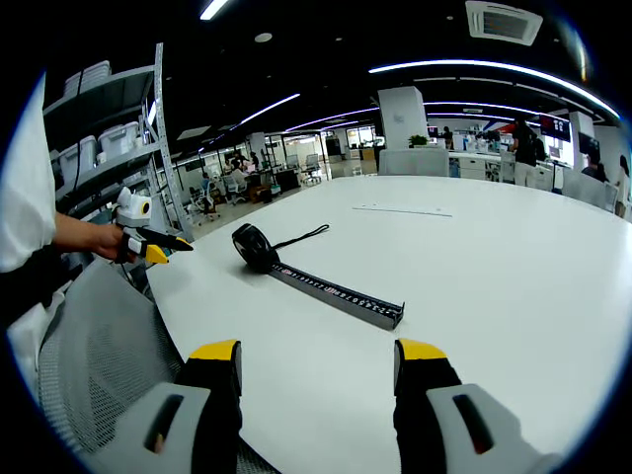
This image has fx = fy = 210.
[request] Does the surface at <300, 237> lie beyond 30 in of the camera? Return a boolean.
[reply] False
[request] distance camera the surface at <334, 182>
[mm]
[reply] 1165 mm.
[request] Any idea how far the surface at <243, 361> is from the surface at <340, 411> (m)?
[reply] 0.12 m.
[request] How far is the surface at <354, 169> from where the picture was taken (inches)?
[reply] 206 in.
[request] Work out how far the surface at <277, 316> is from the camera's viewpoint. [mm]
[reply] 268 mm.
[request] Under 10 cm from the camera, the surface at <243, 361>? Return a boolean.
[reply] False
